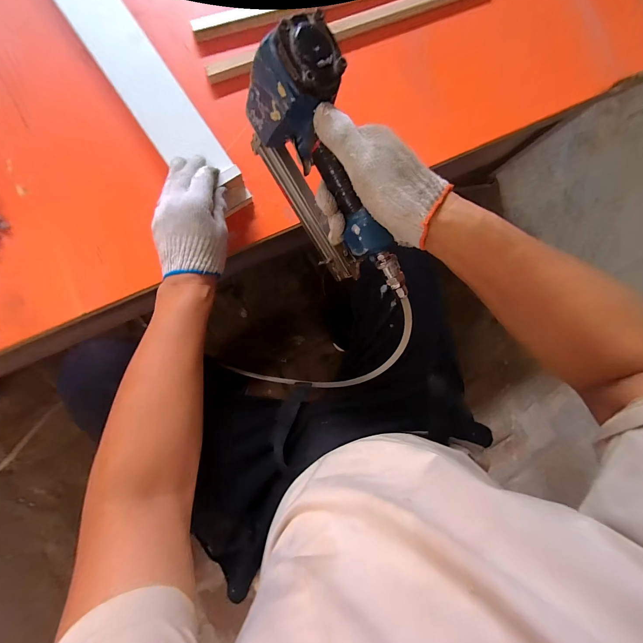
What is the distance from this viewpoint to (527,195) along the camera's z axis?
42.21 inches

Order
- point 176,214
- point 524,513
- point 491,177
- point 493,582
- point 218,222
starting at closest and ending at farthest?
point 493,582 → point 524,513 → point 176,214 → point 218,222 → point 491,177

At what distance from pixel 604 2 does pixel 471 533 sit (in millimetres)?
983

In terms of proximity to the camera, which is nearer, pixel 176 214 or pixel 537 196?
pixel 176 214

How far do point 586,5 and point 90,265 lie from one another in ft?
3.506

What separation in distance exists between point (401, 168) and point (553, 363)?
9.61 inches

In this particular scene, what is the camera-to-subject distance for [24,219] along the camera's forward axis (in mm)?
407

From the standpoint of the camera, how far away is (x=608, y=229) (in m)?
1.176

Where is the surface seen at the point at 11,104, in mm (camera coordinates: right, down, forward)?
(-443, -310, 404)

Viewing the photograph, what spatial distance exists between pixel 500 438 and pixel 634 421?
1.000 metres

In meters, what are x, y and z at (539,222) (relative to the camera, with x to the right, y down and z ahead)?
(0.797, -0.366, 1.072)

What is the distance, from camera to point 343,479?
0.319 metres

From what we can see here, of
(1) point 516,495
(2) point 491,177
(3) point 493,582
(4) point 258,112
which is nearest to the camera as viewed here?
(3) point 493,582

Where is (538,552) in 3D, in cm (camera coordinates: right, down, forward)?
(14.1, 15.0, 19.3)

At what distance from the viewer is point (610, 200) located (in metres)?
1.144

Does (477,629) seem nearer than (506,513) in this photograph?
Yes

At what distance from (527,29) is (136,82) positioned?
33.85 inches

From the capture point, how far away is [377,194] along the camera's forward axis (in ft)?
0.824

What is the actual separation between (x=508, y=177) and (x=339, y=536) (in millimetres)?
1330

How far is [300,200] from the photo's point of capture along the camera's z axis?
36.8 centimetres

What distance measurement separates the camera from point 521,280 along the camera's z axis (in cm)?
26.2

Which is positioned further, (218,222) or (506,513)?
(218,222)

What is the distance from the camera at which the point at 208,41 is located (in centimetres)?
45.9
